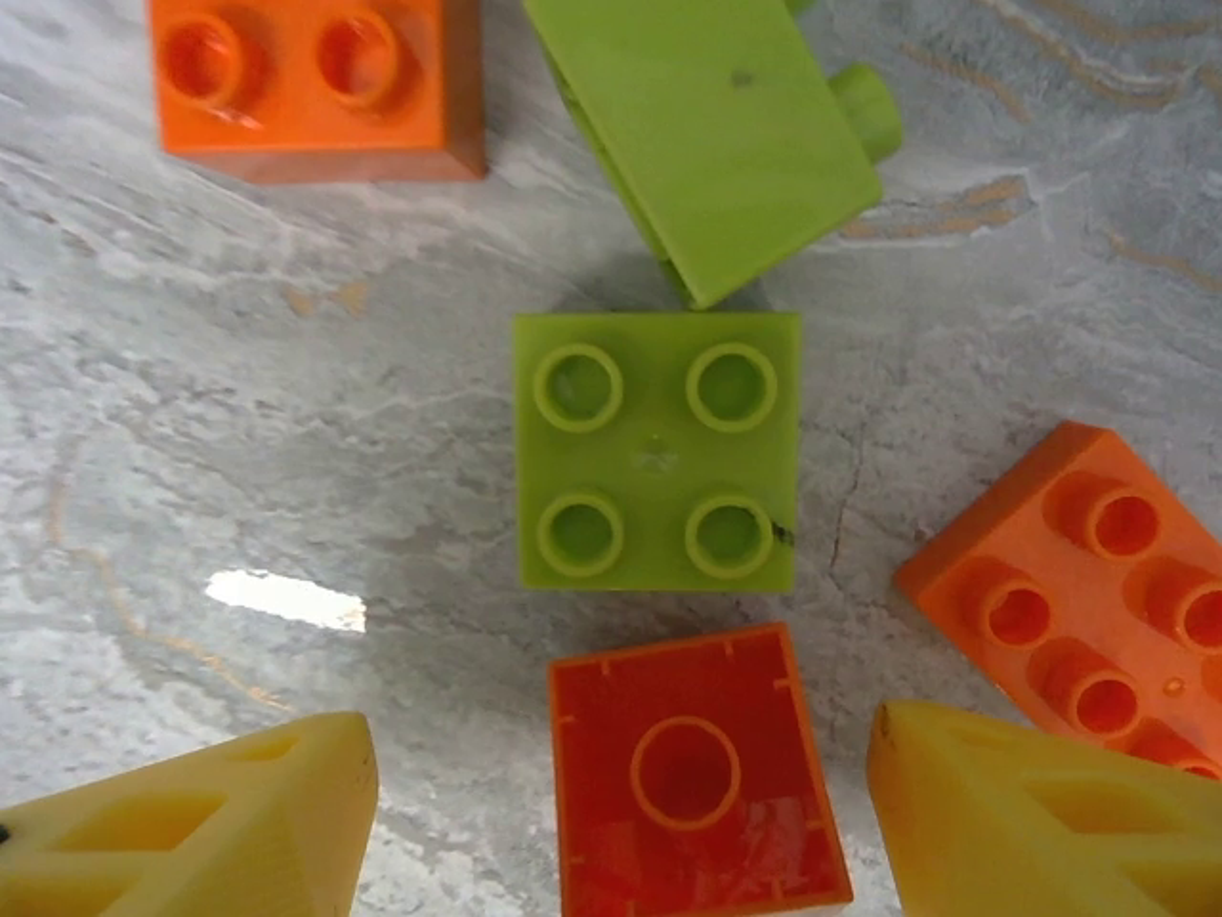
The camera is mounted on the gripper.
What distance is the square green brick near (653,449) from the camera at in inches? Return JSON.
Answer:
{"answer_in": 3.2}
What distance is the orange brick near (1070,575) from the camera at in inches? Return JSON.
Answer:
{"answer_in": 3.6}
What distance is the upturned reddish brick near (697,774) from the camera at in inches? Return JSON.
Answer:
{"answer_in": 3.5}
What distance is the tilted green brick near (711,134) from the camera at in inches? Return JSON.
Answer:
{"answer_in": 2.6}
